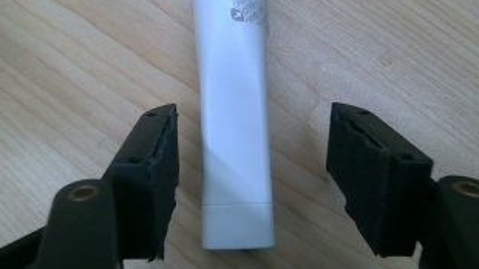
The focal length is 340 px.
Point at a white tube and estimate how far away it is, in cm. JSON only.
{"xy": [234, 96], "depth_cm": 9.5}
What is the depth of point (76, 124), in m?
0.115
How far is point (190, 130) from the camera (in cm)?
11.5
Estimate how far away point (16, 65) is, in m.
0.119
